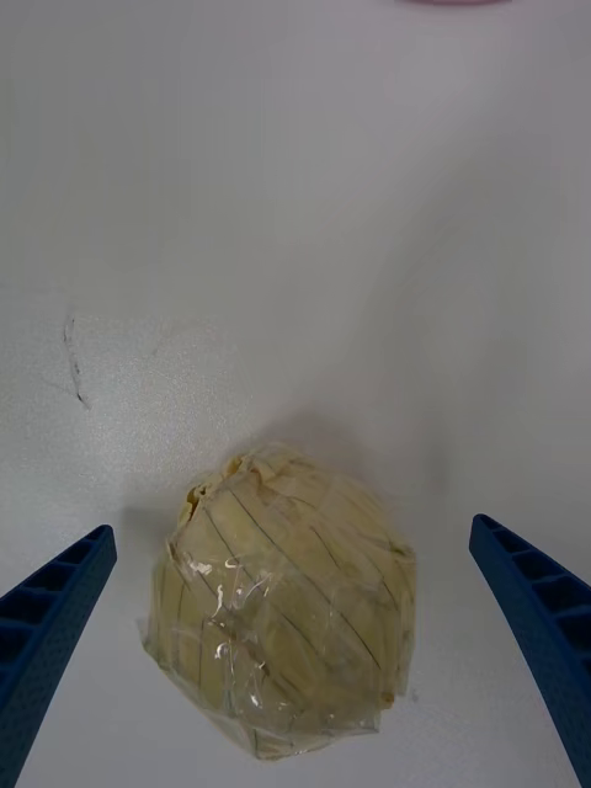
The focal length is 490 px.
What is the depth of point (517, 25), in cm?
13.9
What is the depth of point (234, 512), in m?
0.103
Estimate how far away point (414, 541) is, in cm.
15.2
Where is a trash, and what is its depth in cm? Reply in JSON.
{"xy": [283, 603], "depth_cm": 9.3}
